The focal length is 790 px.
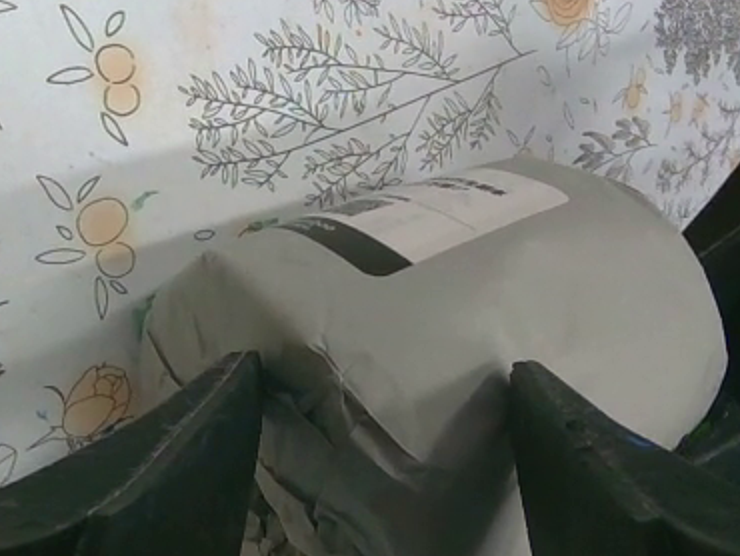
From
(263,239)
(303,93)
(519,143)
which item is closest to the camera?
(263,239)

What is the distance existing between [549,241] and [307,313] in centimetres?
6.0

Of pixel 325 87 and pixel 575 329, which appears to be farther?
pixel 325 87

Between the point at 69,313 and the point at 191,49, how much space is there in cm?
7.1

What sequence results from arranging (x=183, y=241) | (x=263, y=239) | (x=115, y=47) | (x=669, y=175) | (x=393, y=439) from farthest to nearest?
(x=669, y=175) > (x=183, y=241) > (x=115, y=47) > (x=263, y=239) > (x=393, y=439)

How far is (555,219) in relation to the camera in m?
0.18

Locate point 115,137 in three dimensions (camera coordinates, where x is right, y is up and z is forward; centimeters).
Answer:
(-6.0, 3.3, 18.6)

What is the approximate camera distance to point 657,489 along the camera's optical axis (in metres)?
0.08

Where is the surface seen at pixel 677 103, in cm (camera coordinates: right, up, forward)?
(15.5, 8.8, 39.1)

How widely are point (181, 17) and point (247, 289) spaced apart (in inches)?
3.29

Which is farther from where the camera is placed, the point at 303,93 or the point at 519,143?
the point at 519,143

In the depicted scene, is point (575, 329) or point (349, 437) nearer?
point (349, 437)

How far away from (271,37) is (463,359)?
11.5 centimetres

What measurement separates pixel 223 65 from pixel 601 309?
0.370 ft

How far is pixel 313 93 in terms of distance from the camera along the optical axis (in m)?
0.23

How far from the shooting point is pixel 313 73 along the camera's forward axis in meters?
0.22

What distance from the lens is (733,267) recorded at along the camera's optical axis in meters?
0.23

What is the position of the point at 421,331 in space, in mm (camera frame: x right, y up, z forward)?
(9, -10, 141)

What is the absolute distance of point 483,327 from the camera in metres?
0.15

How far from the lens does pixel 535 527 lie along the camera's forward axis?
0.12m

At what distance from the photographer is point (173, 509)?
0.09m

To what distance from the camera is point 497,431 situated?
141 millimetres
